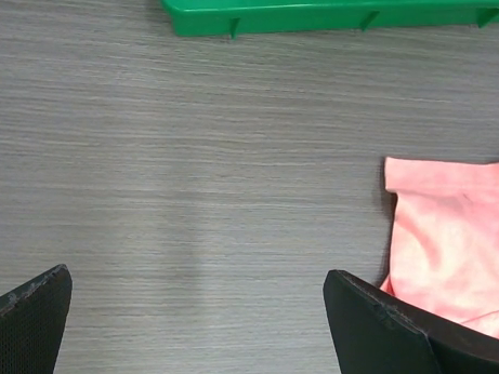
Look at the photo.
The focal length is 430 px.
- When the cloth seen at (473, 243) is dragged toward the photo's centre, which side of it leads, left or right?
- Left.
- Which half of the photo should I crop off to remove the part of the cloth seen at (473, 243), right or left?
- Right.
